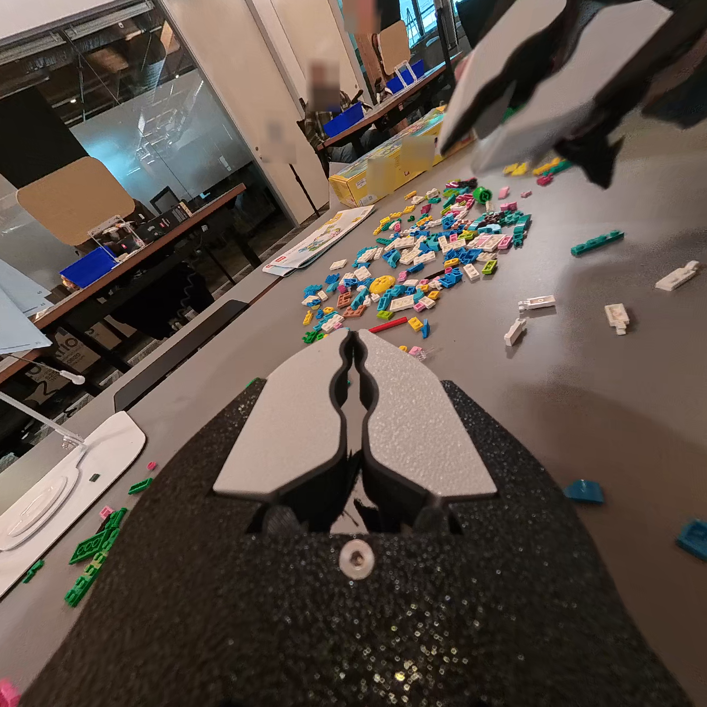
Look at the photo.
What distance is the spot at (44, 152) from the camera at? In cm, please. 112.0 cm
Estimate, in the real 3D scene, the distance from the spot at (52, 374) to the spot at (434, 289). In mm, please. 4008 mm
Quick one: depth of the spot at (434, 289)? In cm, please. 28.5 cm
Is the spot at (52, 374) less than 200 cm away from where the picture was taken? no
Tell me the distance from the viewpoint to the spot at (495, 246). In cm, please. 28.2 cm
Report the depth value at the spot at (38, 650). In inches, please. 7.8 in
